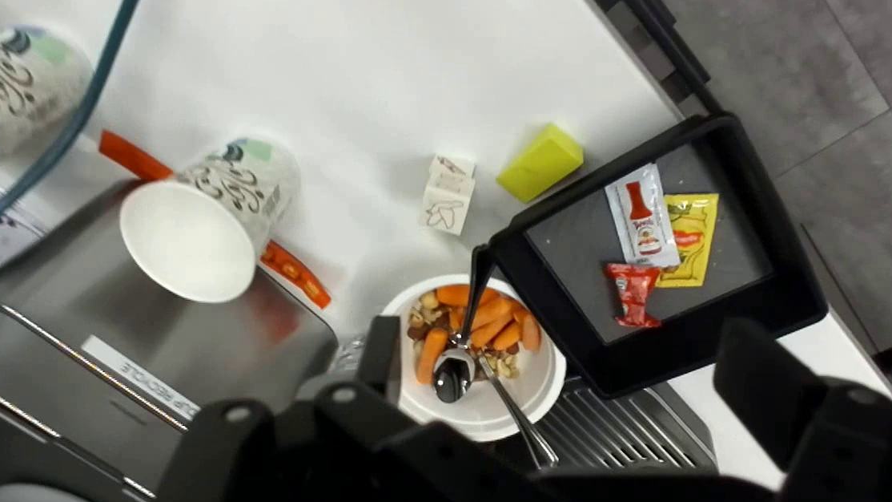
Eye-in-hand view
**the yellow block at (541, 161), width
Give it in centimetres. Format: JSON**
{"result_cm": 3.4}

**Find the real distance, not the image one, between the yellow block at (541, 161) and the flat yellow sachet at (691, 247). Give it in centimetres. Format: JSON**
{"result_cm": 12.4}

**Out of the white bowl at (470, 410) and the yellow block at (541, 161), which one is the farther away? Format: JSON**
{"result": "white bowl"}

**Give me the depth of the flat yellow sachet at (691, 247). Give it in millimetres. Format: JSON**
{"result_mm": 419}

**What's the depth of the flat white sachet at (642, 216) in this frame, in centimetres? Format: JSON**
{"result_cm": 41.2}

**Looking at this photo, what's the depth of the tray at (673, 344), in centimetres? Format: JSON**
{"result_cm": 45.2}

